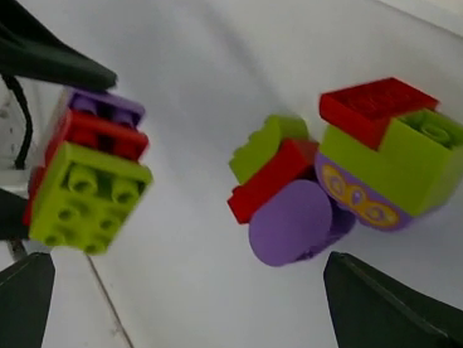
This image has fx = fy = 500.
In this image, the glossy red rectangular brick at x=360, y=110 sits on the gripper's right.
The lateral correction needed for the green brick at x=89, y=192 is to the left.
